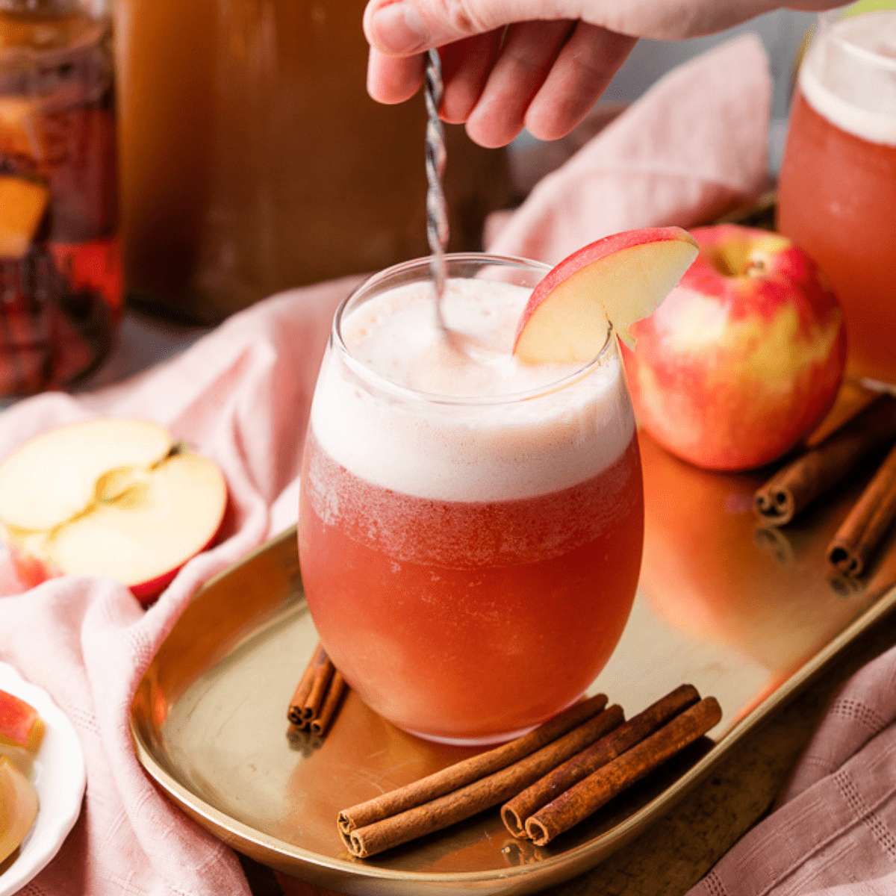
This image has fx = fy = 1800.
* **the stemless wine glass at <467, 505> measured length:** 12 centimetres
* **proximity winner the whole red apple at <739, 351> vs the apple slice garnish at <601, 293>:** the apple slice garnish
* **the cinnamon stick at <478, 792> end-to-end length:** 8 centimetres
* **the apple slice garnish at <601, 293> real width:** 3 centimetres
* **the stemless wine glass at <467, 505> width across:** 9 centimetres
* **camera-to-cinnamon stick at <478, 792> distance:** 47 centimetres
